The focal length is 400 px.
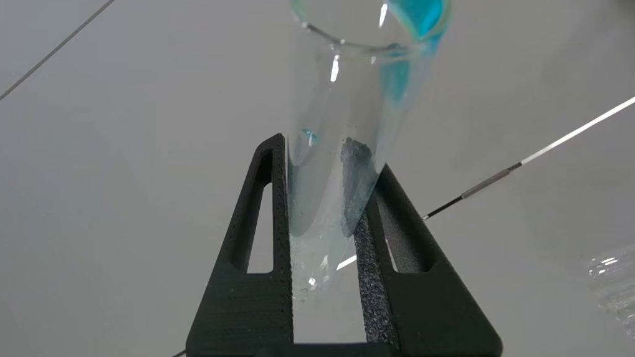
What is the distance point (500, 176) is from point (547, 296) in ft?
0.350

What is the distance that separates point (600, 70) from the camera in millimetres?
350

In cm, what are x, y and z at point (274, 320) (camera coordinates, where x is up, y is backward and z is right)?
(-2.5, -7.2, -0.8)

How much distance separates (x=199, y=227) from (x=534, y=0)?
38.6cm

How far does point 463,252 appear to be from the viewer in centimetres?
37.4

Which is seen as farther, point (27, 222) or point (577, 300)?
point (27, 222)

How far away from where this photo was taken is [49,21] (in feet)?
1.444

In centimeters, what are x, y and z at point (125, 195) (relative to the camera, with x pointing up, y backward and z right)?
(-1.9, -44.2, -21.9)

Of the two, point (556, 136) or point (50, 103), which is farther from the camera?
point (50, 103)

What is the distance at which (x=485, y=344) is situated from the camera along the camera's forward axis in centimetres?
7.0

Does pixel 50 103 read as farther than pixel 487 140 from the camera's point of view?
Yes

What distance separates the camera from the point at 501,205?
0.367 meters

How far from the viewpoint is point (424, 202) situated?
1.250 ft

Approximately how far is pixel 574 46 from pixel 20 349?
0.679 metres

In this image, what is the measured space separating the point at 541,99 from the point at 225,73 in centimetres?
30.1

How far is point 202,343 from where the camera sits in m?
0.068

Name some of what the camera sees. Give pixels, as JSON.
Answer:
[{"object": "tube", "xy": [346, 97]}]

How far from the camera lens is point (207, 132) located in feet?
1.389
